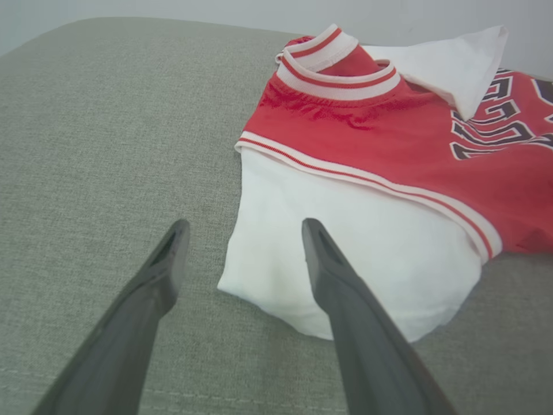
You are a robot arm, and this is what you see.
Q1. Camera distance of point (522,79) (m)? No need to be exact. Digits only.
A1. 0.26

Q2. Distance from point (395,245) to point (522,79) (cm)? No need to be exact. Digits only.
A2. 24

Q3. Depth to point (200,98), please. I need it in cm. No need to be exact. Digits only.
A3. 23

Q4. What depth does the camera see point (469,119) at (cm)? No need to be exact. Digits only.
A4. 25

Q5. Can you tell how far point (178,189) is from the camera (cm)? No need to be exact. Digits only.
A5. 17

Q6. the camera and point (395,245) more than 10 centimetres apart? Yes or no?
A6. yes

